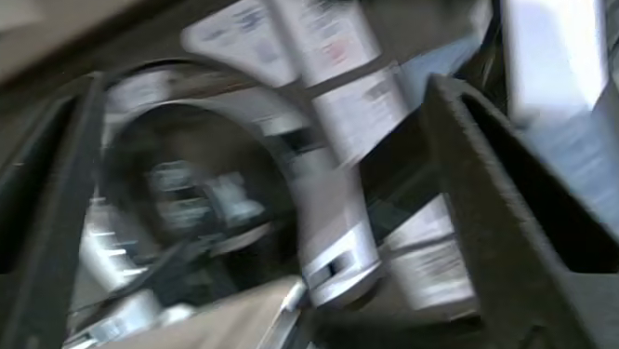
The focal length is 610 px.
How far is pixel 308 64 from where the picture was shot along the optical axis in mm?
860

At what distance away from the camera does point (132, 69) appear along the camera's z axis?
1022 mm

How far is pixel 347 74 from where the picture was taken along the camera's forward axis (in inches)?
33.07

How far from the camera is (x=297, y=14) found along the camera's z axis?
2.744ft

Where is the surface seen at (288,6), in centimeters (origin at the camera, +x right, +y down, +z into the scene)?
(-3.1, -23.8, 84.4)

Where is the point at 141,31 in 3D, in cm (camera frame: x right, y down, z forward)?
(-28.9, -24.6, 99.8)

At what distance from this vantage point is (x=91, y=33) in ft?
3.334

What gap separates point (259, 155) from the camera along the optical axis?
3.192 feet

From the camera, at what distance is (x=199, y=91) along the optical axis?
972mm

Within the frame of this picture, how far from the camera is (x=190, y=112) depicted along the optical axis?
3.234 ft

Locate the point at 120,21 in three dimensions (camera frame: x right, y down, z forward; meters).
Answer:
(-0.327, -0.263, 0.996)

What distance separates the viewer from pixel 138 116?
3.338 ft

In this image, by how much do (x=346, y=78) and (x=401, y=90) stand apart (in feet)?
0.253

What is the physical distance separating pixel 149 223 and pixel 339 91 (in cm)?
45.2

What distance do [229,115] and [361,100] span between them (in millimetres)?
234

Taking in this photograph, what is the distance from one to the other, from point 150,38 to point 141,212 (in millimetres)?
313
